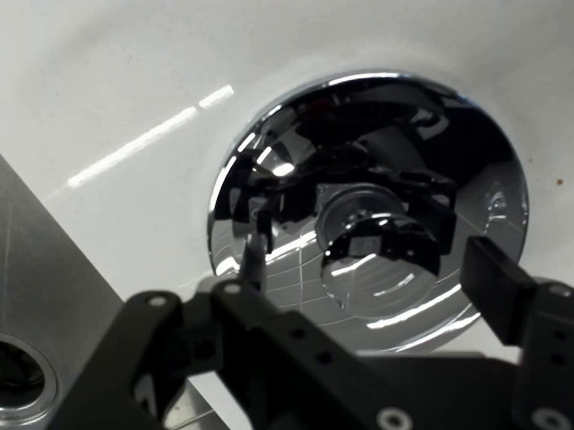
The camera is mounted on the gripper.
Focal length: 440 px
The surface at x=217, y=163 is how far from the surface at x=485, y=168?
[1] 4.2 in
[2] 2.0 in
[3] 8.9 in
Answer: 1
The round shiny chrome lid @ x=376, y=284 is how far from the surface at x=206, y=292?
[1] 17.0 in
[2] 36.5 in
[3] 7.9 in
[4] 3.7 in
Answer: 4
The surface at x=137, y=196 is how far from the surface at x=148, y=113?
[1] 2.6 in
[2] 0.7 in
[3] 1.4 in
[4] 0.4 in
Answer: 3
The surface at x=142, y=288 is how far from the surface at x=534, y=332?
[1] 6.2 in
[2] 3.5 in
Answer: 1
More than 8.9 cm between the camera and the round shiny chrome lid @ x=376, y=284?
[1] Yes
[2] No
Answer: 1
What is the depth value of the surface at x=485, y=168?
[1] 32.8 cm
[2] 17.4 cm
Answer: 2
